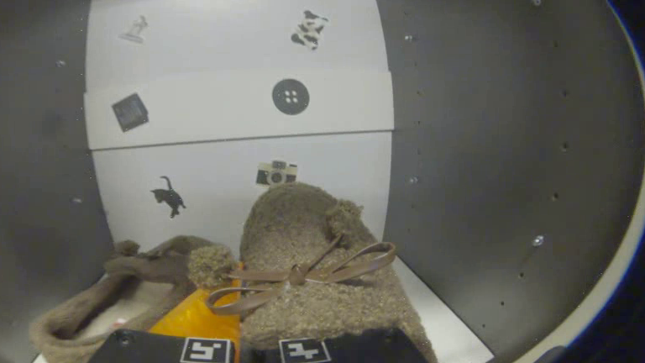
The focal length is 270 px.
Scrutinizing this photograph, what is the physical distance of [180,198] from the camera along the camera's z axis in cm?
26.7

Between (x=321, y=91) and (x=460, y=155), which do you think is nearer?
(x=460, y=155)

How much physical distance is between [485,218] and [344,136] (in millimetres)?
175

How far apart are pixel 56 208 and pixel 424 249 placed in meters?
0.36

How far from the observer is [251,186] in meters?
0.28

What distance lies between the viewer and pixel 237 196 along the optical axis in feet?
0.93

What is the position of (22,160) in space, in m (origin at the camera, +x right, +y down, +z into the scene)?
(-0.226, -0.015, 0.115)

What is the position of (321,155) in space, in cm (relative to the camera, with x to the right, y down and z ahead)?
(-0.1, -3.2, 29.3)

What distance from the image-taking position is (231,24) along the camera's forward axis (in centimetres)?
23.3

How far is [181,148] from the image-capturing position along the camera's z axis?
0.25m

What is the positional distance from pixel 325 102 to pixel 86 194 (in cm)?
28.3

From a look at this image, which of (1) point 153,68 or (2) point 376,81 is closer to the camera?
(1) point 153,68

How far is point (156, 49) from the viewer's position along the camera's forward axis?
0.22 m

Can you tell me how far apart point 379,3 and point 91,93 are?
0.36m

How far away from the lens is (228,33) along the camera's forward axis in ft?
0.77

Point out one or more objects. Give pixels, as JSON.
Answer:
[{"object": "ribbon bow", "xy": [312, 272]}]

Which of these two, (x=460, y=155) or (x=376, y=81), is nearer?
(x=460, y=155)

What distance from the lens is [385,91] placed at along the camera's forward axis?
29.1cm
